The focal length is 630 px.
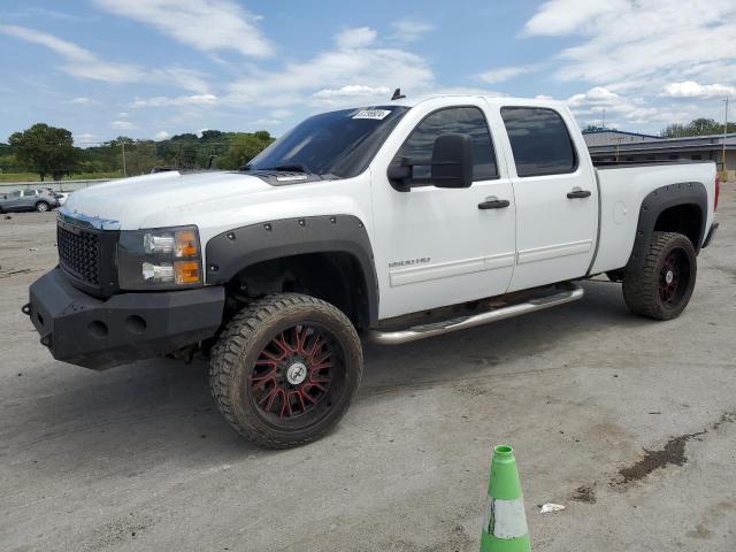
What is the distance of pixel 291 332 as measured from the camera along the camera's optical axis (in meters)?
3.47

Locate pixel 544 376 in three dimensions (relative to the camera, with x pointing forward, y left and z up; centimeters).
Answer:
(448, -125, -71)

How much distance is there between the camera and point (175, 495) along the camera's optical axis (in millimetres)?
3039

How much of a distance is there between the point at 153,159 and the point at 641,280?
79.9 metres

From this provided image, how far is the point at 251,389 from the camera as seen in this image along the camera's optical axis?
10.7 feet

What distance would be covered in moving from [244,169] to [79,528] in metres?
2.60

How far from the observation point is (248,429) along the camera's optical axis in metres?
3.28

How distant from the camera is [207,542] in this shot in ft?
8.69

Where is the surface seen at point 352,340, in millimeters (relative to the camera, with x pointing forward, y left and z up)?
(3566, 87, -366)

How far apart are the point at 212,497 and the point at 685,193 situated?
473 cm

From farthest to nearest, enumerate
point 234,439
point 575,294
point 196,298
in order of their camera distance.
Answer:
point 575,294 > point 234,439 > point 196,298

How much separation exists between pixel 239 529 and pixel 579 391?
2449 millimetres

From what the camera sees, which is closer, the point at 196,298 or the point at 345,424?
the point at 196,298

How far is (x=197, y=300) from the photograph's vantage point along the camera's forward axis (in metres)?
3.07

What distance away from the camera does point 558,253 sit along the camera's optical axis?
4.67 m

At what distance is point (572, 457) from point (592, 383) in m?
1.16

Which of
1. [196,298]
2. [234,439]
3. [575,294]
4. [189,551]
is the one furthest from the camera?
[575,294]

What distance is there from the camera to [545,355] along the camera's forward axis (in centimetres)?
495

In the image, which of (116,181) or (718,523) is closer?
(718,523)

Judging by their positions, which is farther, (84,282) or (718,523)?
(84,282)

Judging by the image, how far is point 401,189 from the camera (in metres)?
3.76

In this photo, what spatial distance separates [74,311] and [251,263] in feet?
2.89

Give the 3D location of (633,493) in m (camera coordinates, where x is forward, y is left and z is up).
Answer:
(2.91, -1.22, -1.00)
